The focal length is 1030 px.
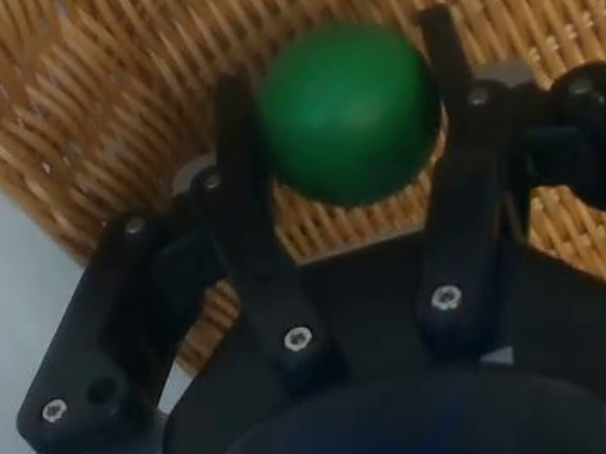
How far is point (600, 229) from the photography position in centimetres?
35.0

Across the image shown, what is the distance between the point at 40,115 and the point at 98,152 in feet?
0.064

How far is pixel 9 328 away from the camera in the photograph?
35.3cm

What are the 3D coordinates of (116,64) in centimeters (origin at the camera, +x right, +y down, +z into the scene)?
(-5.1, -4.5, 28.1)

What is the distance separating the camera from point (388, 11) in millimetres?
288

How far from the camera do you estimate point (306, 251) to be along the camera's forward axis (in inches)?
13.31

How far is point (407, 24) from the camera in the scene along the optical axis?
293 millimetres

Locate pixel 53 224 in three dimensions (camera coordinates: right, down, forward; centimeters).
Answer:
(-6.2, -0.1, 25.6)

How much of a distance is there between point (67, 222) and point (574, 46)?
156 millimetres

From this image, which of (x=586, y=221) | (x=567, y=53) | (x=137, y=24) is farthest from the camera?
(x=586, y=221)

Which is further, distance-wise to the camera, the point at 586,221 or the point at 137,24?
the point at 586,221

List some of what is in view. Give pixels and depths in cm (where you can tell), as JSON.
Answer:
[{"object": "ball", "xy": [347, 111]}, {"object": "woven basket floor", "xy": [64, 11], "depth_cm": 27.0}]

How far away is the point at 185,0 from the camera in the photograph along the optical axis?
0.912ft

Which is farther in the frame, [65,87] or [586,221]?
[586,221]

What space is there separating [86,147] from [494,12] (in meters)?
0.119

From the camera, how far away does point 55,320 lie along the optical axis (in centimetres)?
35.4

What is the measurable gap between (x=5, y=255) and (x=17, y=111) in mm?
98

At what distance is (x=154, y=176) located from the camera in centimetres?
28.5
